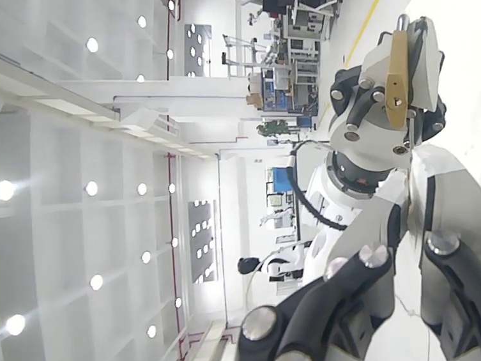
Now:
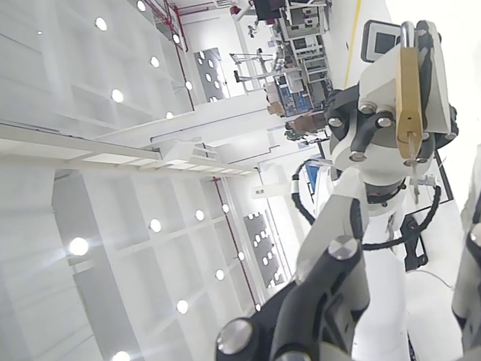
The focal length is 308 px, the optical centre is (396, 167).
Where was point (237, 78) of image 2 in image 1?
[224, 61]
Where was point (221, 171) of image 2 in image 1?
[179, 149]
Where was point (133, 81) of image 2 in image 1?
[113, 35]
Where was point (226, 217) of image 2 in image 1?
[170, 198]
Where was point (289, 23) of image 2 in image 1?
[292, 22]
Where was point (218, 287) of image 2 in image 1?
[141, 270]
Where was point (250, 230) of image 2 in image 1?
[192, 218]
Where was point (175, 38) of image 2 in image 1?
[170, 4]
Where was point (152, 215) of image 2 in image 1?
[91, 177]
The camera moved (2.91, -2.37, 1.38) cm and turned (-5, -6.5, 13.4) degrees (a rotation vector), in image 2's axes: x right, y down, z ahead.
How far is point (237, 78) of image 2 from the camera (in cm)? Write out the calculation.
Match in image 1: (224, 61)
Lens distortion: too large to triangulate
Depth ≈ 616.0 cm
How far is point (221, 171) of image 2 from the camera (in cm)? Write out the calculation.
Match in image 1: (179, 149)
Lens distortion: too large to triangulate
Depth ≈ 599.2 cm
